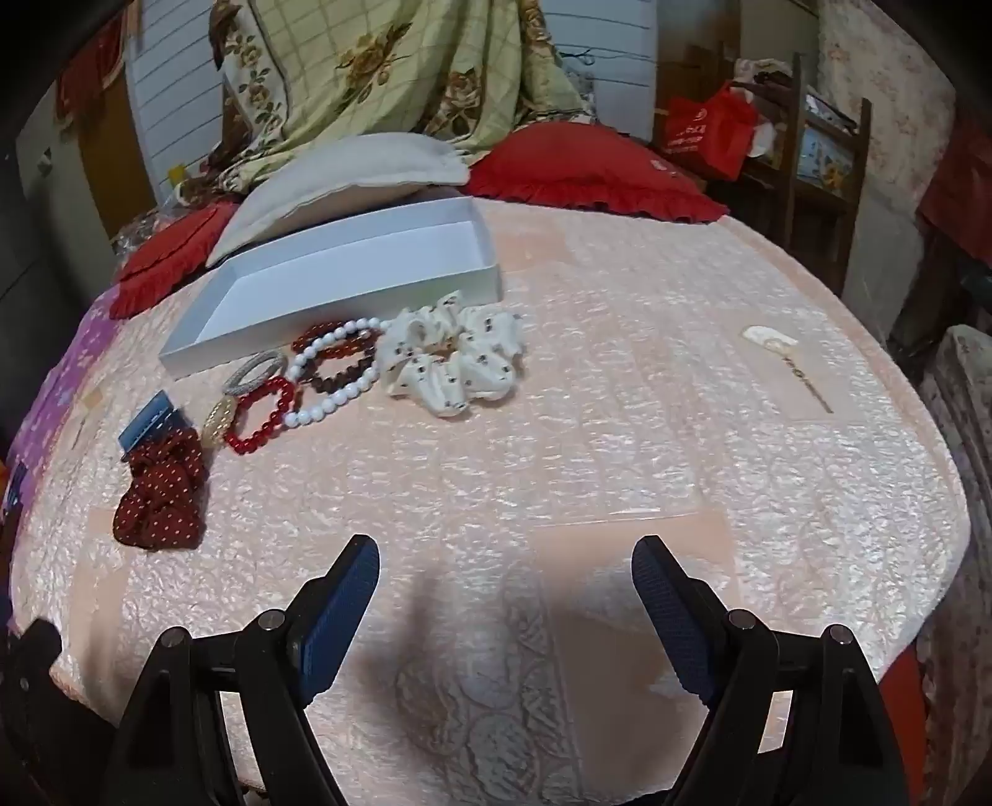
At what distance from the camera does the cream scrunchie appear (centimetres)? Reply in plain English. The distance between the camera and the cream scrunchie comes out to 22.0 cm.
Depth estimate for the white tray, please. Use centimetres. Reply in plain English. Along the camera's viewing axis, the white tray is 35.6 cm out.
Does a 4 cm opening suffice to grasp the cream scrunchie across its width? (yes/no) No
